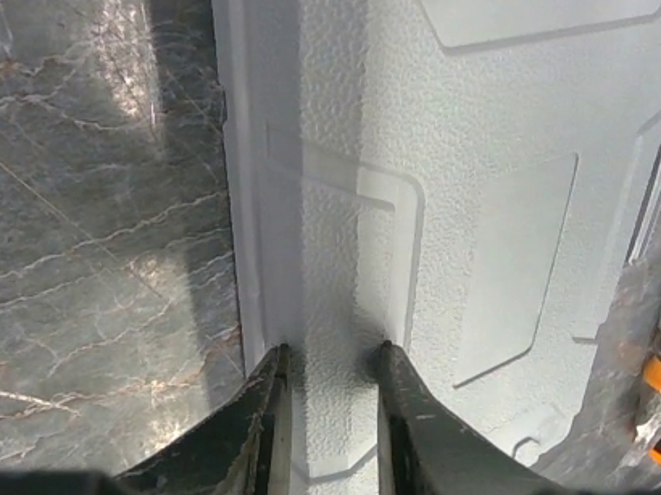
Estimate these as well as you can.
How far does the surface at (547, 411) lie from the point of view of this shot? The z-distance from the camera to the surface at (547, 411) is 8.4 in.
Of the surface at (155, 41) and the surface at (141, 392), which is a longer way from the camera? From the camera's viewpoint, the farther of the surface at (155, 41) and the surface at (141, 392) is the surface at (141, 392).
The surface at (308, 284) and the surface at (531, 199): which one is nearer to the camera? Between the surface at (308, 284) and the surface at (531, 199), the one that comes first in depth is the surface at (308, 284).
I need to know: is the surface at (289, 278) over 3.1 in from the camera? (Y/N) Y
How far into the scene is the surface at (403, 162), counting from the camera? The camera is separated from the surface at (403, 162) by 4.7 in.
